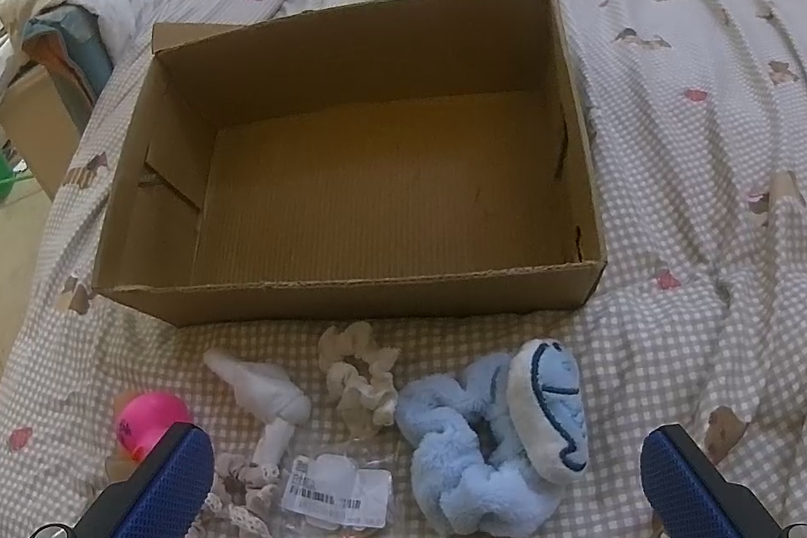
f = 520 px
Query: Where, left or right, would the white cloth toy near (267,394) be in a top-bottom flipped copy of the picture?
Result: left
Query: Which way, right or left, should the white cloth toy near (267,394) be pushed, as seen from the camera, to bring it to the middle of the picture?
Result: right
